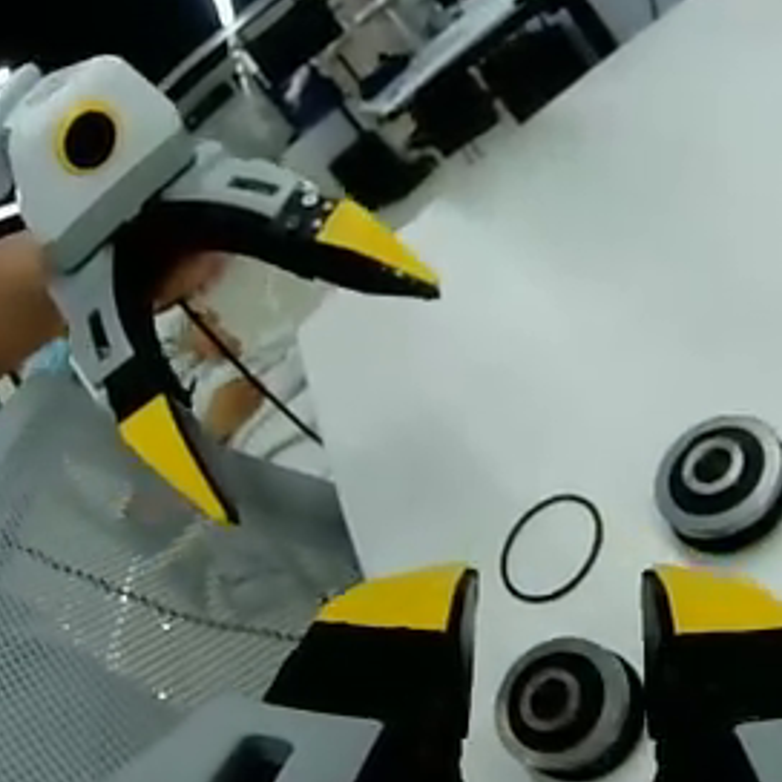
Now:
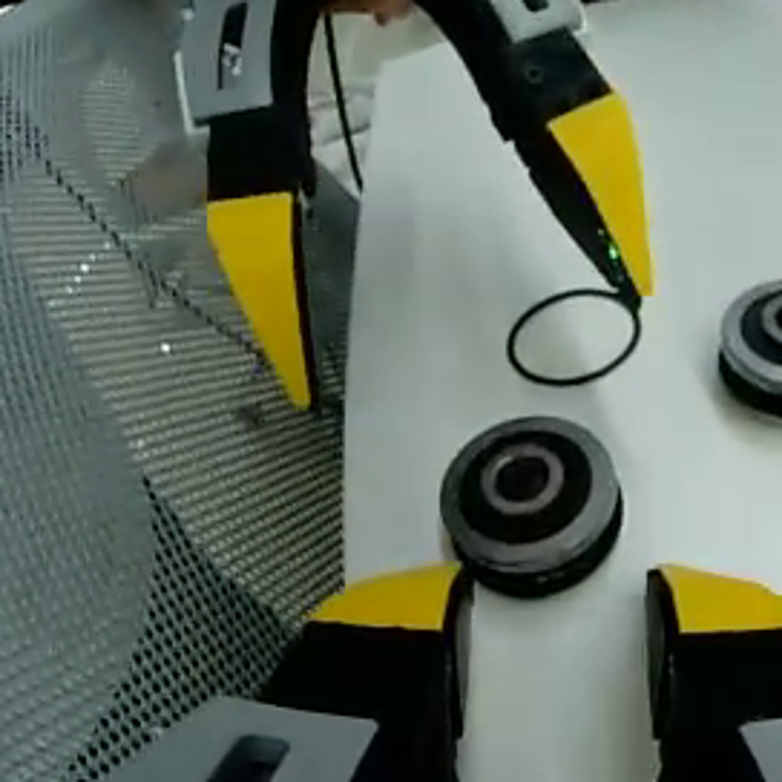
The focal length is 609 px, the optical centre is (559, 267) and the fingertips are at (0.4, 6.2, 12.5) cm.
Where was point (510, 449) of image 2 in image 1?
[533, 679]
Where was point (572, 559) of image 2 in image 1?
[607, 748]
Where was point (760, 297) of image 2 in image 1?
[675, 460]
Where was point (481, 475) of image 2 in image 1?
[519, 707]
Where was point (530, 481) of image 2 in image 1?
[555, 700]
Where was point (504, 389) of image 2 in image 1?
[513, 619]
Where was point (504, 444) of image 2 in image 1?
[527, 675]
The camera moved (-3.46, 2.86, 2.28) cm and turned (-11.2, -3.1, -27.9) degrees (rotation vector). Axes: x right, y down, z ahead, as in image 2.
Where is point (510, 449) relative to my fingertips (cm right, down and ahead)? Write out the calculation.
In image 1: (533, 679)
Lens distortion: too large to triangulate
Depth ≈ 14.0 cm
Right of the camera = (x - centre x) × depth / focal length = (510 - 559) × 14.0 / 609 = -1.1 cm
Down from the camera = (y - centre y) × depth / focal length = (449 - 267) × 14.0 / 609 = 4.2 cm
From the fingertips = (right, down, depth) - fingertips = (-1.1, 4.2, 14.0) - (0.4, 6.2, 12.5) = (-1.5, -2.0, 1.5) cm
Between the fingers? no
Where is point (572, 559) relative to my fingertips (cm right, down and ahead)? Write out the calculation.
In image 1: (607, 748)
Lens distortion: too large to triangulate
Depth ≈ 11.9 cm
Right of the camera ≈ 0.3 cm
Down from the camera ≈ 6.2 cm
From the fingertips = (right, down, depth) - fingertips = (0.3, 6.2, 11.9) - (0.4, 6.2, 12.5) = (-0.1, 0.0, -0.6) cm
Between the fingers? yes
